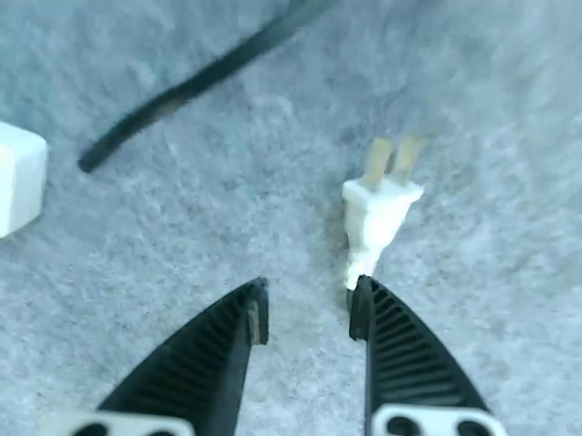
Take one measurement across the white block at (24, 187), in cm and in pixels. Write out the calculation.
True size: about 3.0 cm
Opposite edges: (24, 130), (24, 225)
Apparent size = 225 - 130 = 95 px
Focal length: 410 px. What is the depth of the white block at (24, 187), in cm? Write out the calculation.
Depth = focal length * true size / apparent size = 410 * 3.0 / 95 = 12.9 cm
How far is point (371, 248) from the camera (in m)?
0.137
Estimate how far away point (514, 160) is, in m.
0.129
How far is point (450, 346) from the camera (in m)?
0.160
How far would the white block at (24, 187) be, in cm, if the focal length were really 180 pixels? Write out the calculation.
Depth = focal length * true size / apparent size = 180 * 3.0 / 95 = 5.7 cm
